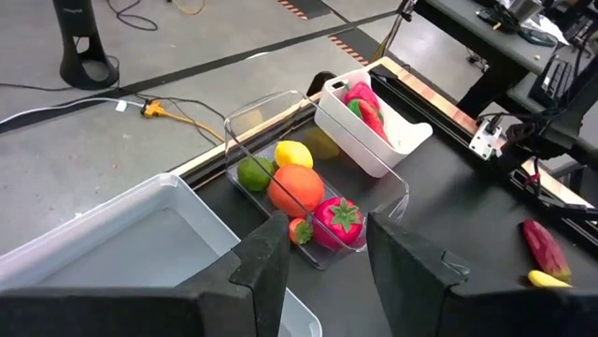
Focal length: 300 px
Operator: Is the round orange fruit on the left or right of the gripper as seen in the photo?
[a] right [b] left
Robot: [b] left
Operator: Which way, and how far, should the hand shift sideways to be centered on the lemon at [291, 153]?
[a] 0.026 m left [b] 0.026 m right
Robot: [a] 0.026 m left
Operator: If the hand keeps moving straight where it points, how far until the fingertips are level with the round orange fruit?
[a] 0.588 m [b] 1.226 m [c] 2.558 m [d] 0.282 m
Robot: [d] 0.282 m
